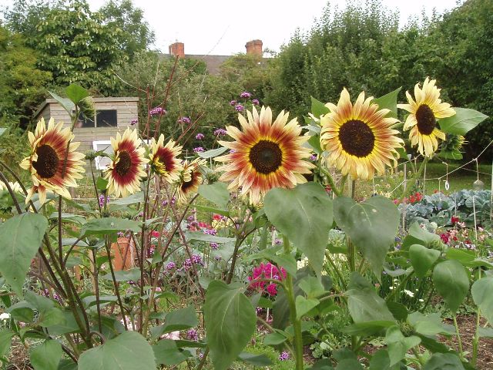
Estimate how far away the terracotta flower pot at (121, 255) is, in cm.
359.0
